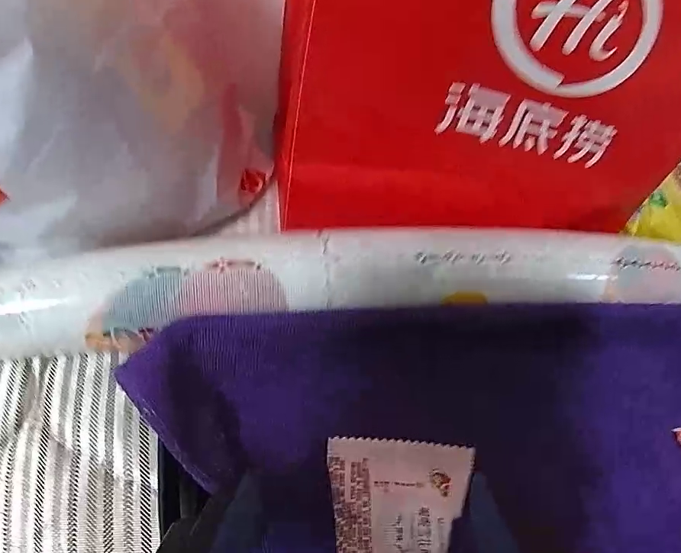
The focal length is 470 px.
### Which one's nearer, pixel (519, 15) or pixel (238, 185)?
pixel (519, 15)

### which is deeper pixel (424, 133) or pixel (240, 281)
pixel (424, 133)

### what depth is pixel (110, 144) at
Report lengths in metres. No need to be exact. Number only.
0.16

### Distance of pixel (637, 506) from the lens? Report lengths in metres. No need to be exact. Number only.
0.17

